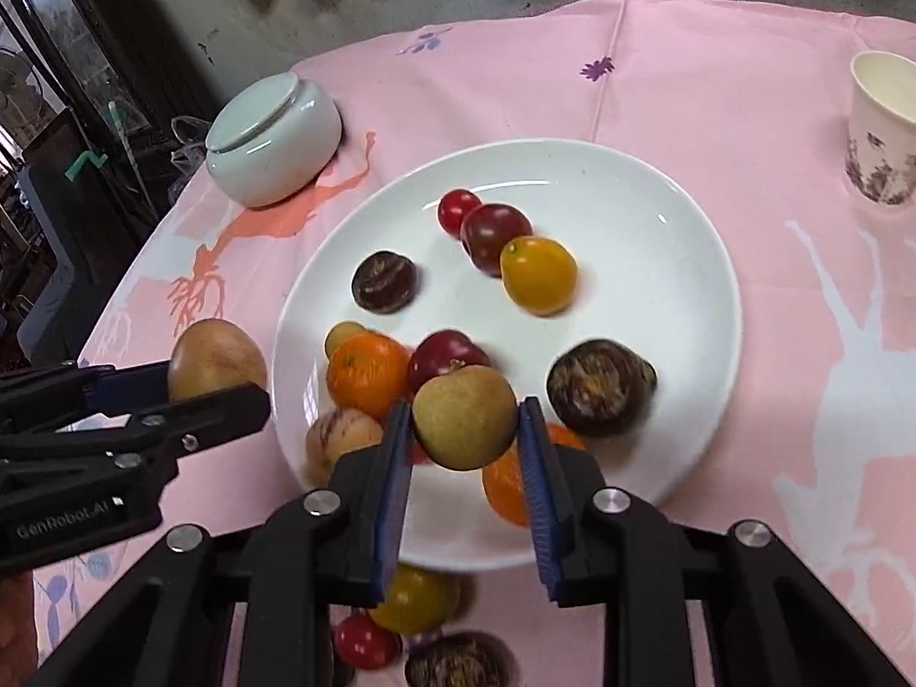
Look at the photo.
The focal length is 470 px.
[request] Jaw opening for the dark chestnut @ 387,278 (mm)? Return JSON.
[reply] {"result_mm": 40}
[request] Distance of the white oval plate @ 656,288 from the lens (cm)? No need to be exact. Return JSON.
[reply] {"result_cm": 24}
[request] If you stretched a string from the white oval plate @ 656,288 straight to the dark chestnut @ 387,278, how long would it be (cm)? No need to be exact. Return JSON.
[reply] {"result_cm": 15}
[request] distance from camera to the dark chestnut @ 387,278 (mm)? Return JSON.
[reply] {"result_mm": 275}
